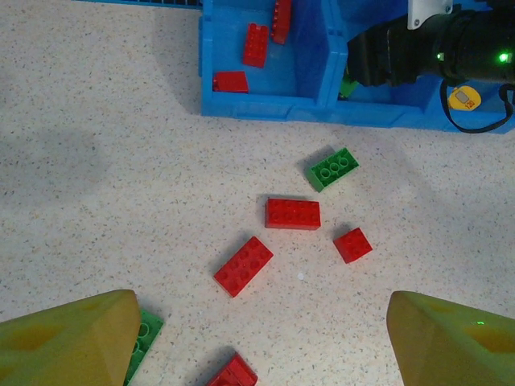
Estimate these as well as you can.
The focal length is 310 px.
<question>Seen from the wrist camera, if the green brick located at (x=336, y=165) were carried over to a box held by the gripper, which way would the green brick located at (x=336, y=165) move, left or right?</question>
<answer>left</answer>
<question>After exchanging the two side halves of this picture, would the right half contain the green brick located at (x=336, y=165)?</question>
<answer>no</answer>
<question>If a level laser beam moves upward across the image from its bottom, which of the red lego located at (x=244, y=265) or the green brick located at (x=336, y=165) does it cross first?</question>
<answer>the red lego</answer>
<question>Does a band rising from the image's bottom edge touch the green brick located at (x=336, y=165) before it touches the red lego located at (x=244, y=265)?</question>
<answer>no</answer>
